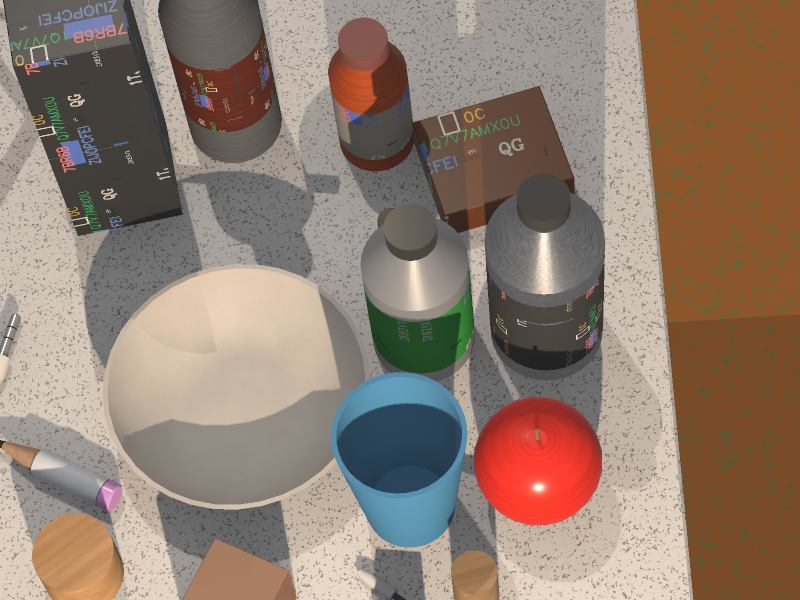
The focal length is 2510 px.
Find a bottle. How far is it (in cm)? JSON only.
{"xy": [418, 294], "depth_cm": 144.0}
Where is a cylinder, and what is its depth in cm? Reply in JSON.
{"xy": [77, 559], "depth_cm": 146.1}
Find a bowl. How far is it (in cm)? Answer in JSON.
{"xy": [232, 385], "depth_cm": 154.0}
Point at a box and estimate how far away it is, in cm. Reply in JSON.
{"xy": [95, 109], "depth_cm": 146.7}
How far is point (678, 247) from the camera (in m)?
2.617
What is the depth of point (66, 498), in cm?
151.8
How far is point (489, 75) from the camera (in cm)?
163.0
